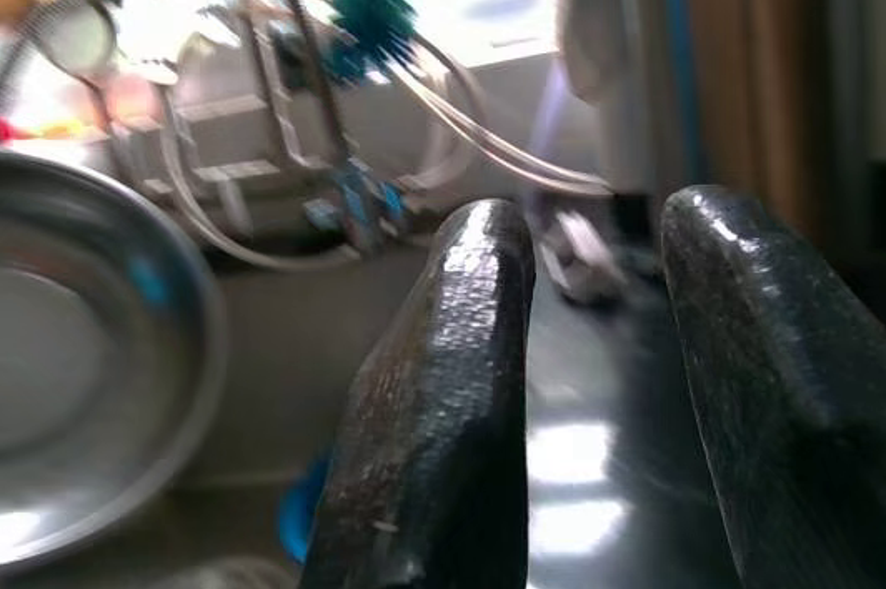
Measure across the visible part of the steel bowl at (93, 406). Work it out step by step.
True size ~ 18.4 cm
Endpoints: (93, 173), (93, 534)
Apparent size = 534 - 173 = 361 px
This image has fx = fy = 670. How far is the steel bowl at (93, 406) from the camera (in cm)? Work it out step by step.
Distance from the camera = focal length * true size / apparent size = 670 * 18.4 / 361 = 34.1 cm
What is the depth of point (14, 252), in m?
0.352
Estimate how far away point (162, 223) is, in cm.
37.0
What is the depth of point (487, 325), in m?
0.064
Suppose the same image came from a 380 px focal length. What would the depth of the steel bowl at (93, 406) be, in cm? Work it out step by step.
Distance from the camera = focal length * true size / apparent size = 380 * 18.4 / 361 = 19.4 cm
